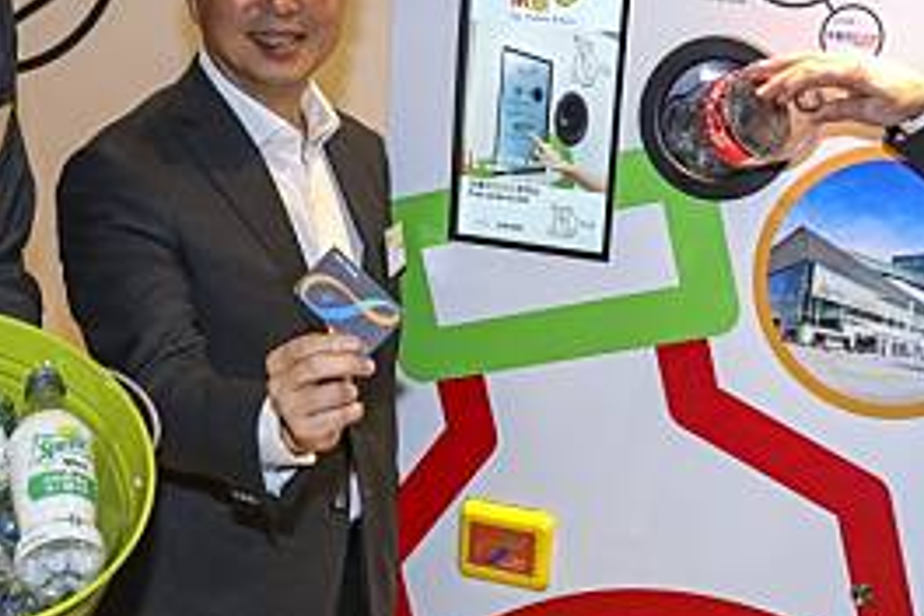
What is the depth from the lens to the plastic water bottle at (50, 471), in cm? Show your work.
Edges: (46, 363), (60, 601)
True size parallel to the image plane ≈ 20.6 cm
Apparent size = sqrt((60 - 46)^2 + (601 - 363)^2) = 238 px
Focal length ≈ 1500 px
Distance from the camera = focal length * true size / apparent size = 1500 * 20.6 / 238 = 129.8 cm
